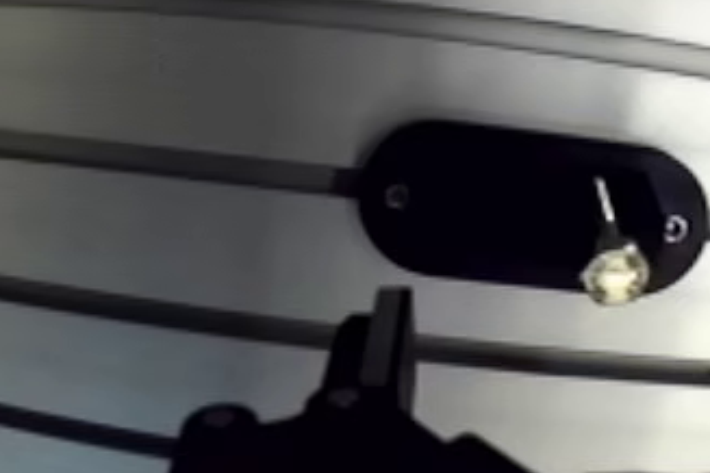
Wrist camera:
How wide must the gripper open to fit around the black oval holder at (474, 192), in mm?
About 44 mm across.
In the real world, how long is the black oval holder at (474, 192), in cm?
10.4 cm or so.
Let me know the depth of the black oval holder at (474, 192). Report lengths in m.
About 0.234 m.
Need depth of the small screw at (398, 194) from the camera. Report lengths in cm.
Somewhere near 23.8 cm.
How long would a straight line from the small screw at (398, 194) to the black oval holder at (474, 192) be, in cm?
Estimated: 2.2 cm.
